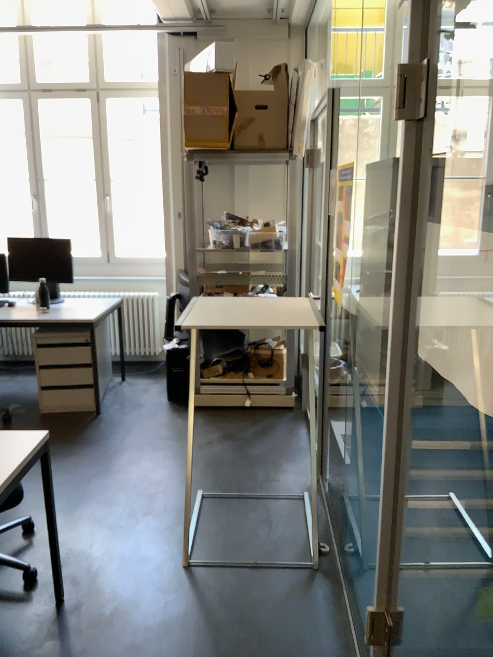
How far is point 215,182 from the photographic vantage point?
4.61 meters

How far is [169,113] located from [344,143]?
85.8 inches

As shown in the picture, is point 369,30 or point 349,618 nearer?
point 349,618

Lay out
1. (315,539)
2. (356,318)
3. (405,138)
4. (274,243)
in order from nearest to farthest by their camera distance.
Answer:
1. (405,138)
2. (356,318)
3. (315,539)
4. (274,243)

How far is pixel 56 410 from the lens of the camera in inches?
161

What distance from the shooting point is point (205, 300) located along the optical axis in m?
2.50

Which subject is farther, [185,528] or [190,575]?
[185,528]

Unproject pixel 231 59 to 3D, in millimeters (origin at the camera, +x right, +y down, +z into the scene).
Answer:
(-113, -2072, 4367)

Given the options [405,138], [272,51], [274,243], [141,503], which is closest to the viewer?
[405,138]

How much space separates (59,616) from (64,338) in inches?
89.1

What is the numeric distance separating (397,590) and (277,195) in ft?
10.7

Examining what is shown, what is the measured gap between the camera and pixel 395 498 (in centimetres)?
159

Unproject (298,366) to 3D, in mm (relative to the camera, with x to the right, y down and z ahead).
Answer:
(396, 345, 4176)

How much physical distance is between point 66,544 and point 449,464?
178 centimetres

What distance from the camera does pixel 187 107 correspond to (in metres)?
3.65

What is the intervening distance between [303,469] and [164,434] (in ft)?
3.38

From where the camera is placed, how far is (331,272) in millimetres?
2645

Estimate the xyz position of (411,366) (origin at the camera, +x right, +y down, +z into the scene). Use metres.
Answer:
(0.42, 0.12, 1.39)

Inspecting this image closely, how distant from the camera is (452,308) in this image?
1.04 metres

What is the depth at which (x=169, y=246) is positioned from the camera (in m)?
4.71

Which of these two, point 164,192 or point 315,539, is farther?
point 164,192

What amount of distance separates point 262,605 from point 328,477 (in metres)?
1.00

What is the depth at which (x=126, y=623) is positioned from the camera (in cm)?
210
